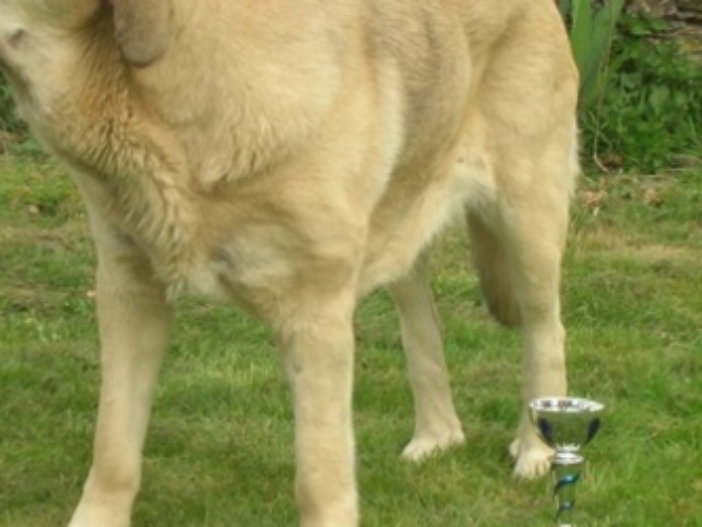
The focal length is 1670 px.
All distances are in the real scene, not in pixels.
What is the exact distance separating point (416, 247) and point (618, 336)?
87.3 inches

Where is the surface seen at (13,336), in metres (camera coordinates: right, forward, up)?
(-1.33, 6.54, -0.29)

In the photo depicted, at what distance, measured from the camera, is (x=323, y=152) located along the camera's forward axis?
155 inches

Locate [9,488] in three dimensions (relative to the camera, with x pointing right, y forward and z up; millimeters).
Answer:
(-989, 4818, -651)

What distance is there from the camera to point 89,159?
386 centimetres

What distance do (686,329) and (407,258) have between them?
99.7 inches

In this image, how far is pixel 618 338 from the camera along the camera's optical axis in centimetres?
670

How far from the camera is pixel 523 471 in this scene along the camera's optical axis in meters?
5.15

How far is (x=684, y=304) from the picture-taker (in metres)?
7.21

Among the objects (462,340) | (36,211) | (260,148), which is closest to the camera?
(260,148)

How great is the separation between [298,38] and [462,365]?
2.64 meters

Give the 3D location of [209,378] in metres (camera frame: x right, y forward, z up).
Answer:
(-0.51, 5.98, -0.41)

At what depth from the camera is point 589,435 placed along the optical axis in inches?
152

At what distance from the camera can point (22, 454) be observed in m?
5.14

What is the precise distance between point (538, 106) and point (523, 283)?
54 centimetres

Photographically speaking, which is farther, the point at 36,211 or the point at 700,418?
the point at 36,211

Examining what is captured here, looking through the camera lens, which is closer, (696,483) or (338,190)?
(338,190)

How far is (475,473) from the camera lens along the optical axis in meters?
5.11

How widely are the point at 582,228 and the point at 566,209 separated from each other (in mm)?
3195

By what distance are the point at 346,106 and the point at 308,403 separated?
723mm

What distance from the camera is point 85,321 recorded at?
6837 mm

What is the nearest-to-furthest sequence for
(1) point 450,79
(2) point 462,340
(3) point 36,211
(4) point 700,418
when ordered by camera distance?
(1) point 450,79 → (4) point 700,418 → (2) point 462,340 → (3) point 36,211

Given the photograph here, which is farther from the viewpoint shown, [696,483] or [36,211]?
[36,211]
